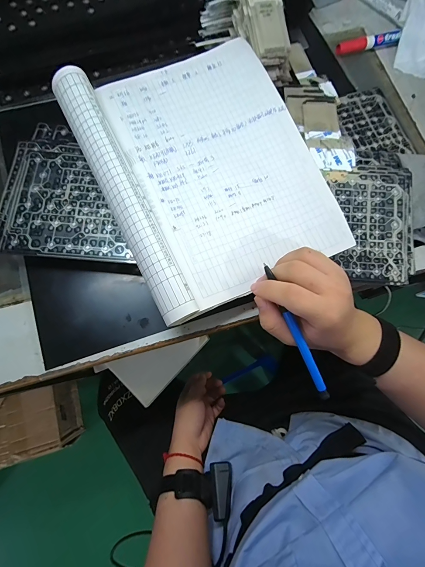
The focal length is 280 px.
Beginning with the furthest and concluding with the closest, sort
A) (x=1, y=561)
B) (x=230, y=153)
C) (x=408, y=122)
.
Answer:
(x=1, y=561)
(x=408, y=122)
(x=230, y=153)

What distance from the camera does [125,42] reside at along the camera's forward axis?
375mm

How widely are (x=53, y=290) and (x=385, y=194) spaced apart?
0.387 meters

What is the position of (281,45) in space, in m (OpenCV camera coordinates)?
(0.085, -0.292, 0.342)

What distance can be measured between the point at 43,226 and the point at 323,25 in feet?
1.679

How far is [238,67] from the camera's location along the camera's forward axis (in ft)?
1.112

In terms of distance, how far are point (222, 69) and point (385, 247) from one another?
28.7cm

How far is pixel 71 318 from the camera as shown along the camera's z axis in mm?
304

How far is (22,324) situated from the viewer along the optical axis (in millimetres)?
299

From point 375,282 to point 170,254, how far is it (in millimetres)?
221

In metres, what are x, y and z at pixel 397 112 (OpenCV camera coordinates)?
(0.264, -0.244, 0.399)

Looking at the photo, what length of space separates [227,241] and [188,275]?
5.7 cm

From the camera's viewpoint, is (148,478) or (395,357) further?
(148,478)

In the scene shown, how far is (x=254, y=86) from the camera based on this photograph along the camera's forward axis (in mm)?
331

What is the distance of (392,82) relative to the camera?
0.416 meters

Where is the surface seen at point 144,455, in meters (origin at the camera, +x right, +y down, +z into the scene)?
(-0.132, 0.335, 0.543)

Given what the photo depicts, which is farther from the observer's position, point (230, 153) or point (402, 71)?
point (402, 71)

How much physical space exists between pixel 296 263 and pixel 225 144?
171 millimetres

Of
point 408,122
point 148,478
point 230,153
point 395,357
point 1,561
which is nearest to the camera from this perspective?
point 395,357

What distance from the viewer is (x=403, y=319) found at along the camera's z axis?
88.9cm

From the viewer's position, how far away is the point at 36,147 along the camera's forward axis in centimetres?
32.6

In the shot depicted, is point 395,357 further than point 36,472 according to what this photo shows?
No

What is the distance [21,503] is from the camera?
1098 millimetres
